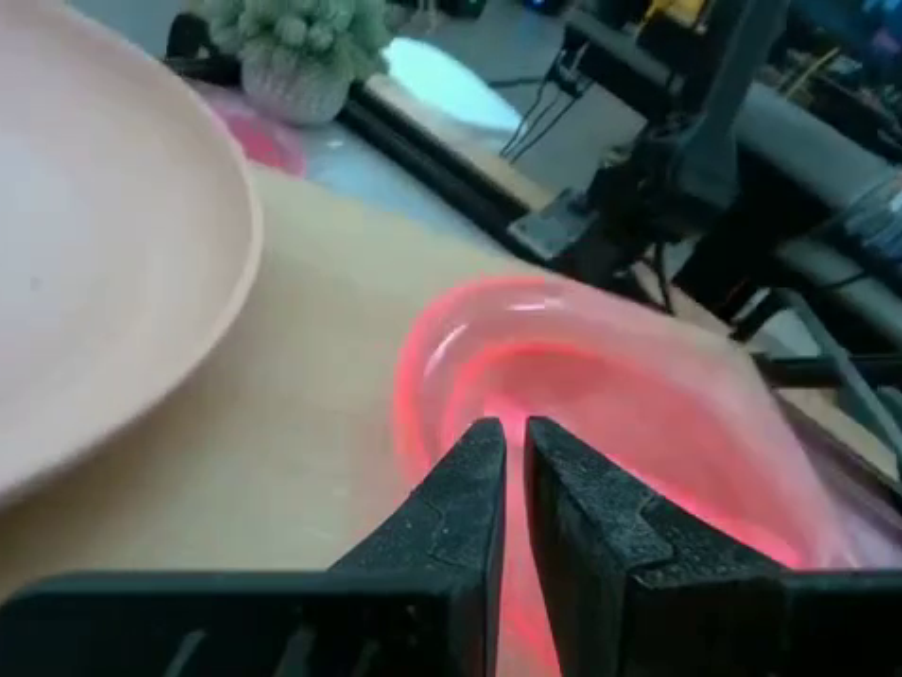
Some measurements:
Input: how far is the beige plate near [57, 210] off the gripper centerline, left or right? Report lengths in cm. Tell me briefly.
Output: From here, 11.6 centimeters to the left.
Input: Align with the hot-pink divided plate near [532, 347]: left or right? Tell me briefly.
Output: Should be right.
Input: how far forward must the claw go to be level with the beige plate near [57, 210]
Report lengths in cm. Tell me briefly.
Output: 6.6 centimeters more.
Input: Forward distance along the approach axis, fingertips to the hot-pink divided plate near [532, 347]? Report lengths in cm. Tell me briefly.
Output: About 9.0 centimeters, forward only.
